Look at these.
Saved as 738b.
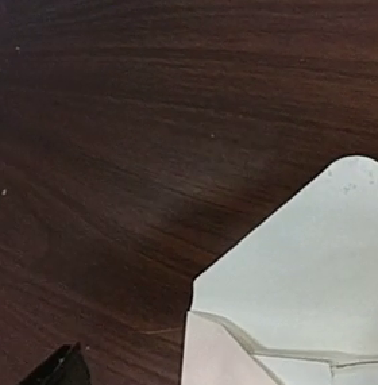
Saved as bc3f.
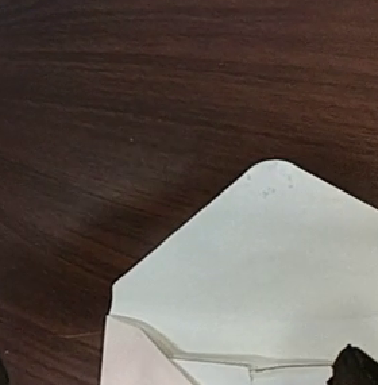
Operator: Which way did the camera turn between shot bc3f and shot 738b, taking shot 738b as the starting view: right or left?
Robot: right
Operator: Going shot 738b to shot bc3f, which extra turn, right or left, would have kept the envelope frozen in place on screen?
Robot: left
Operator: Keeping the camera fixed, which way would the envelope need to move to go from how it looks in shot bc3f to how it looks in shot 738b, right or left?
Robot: right
